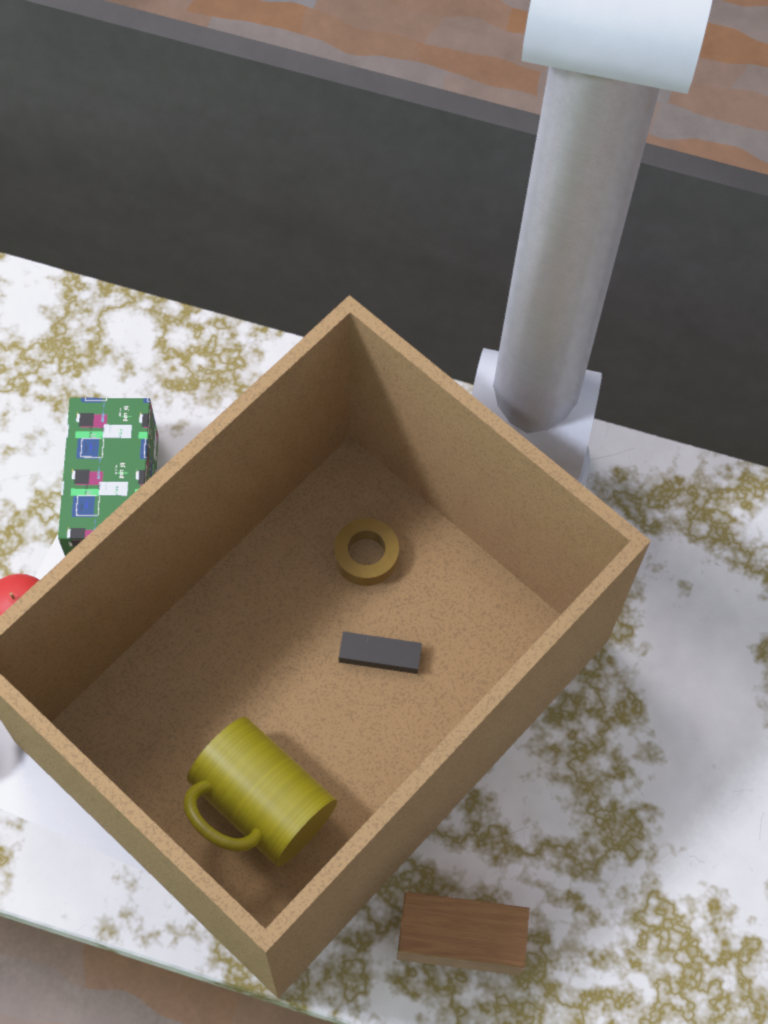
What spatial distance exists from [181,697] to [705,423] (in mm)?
616

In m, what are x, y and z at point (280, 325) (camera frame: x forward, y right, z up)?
(1.775, -0.108, 0.195)

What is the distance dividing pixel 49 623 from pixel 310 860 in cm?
28.9

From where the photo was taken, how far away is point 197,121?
4.878 ft

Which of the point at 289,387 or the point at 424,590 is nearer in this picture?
the point at 289,387

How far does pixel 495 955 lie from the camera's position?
1.29 meters

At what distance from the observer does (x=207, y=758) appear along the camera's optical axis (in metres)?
1.32

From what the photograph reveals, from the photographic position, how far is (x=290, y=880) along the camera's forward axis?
134.5 centimetres

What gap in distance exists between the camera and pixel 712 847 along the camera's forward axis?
1.37 meters

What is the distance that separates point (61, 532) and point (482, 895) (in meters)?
0.45

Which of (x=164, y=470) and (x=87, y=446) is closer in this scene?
(x=164, y=470)

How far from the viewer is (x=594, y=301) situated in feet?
3.96

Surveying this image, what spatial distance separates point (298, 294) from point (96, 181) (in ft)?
0.75

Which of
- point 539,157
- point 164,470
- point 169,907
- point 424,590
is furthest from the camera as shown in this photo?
point 424,590

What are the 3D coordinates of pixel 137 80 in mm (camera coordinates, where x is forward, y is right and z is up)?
(1459, -212, 371)

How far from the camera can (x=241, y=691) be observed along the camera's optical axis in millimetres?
1407

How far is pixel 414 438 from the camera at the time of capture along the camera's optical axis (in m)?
1.39

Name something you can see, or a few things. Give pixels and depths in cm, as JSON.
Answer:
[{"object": "box", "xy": [104, 461], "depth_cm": 141.2}]
